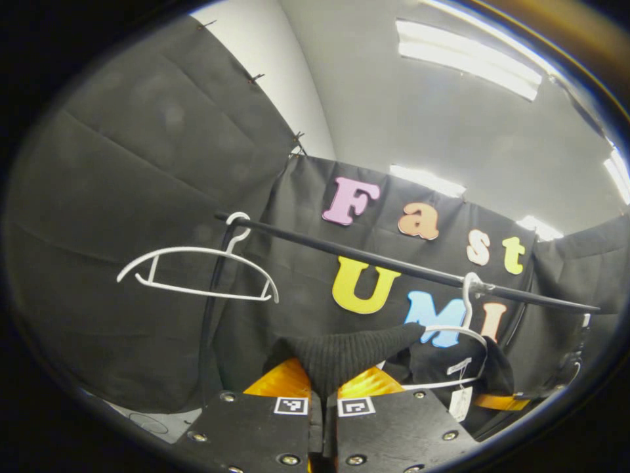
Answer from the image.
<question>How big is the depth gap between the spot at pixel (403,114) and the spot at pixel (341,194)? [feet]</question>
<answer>The front-to-back separation from the spot at pixel (341,194) back to the spot at pixel (403,114) is 2.0 ft.</answer>
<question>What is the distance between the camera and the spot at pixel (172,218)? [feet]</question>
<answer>Looking through the camera, the spot at pixel (172,218) is about 2.4 ft away.</answer>
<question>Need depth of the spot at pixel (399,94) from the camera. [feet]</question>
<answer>In this image, the depth of the spot at pixel (399,94) is roughly 5.2 ft.</answer>
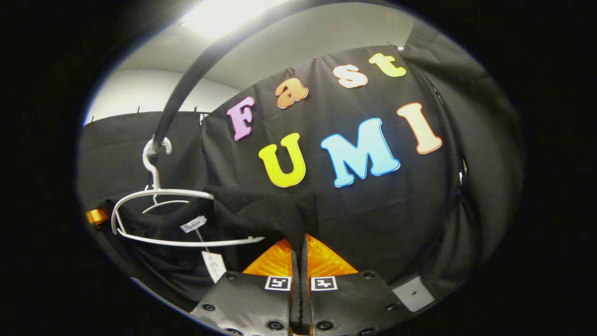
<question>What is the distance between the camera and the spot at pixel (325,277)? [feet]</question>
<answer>Looking through the camera, the spot at pixel (325,277) is about 0.2 ft away.</answer>
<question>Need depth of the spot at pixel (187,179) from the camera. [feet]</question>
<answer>In this image, the depth of the spot at pixel (187,179) is roughly 3.4 ft.</answer>
